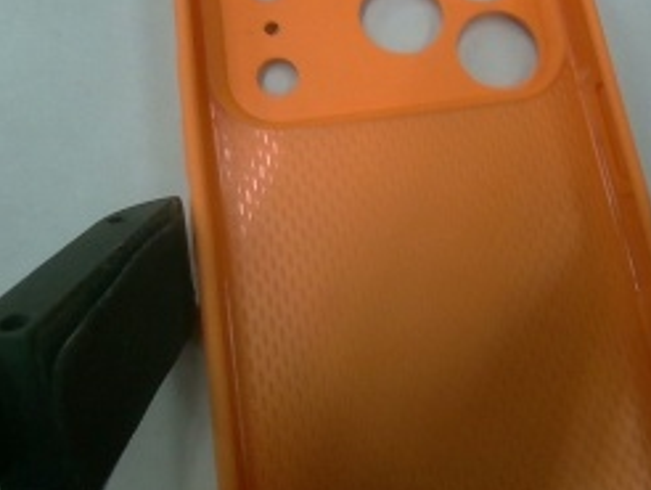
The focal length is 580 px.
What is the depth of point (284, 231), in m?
0.100
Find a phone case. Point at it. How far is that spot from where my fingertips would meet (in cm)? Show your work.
Where the fingertips would meet: pixel (439, 218), depth ≈ 11.2 cm
Phone case: pixel (427, 226), depth ≈ 10.3 cm
Ahead = object depth - fingertip depth = 10.3 - 11.2 = -0.9 cm
Right of the fingertips ≈ -0.3 cm
Down from the fingertips ≈ 0.1 cm
Distance = √(ahead² + right² + down²) = √((-0.9)² + (-0.3)² + 0.1²) = 1.0 cm
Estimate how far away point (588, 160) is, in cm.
10.9
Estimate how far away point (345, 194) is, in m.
0.103
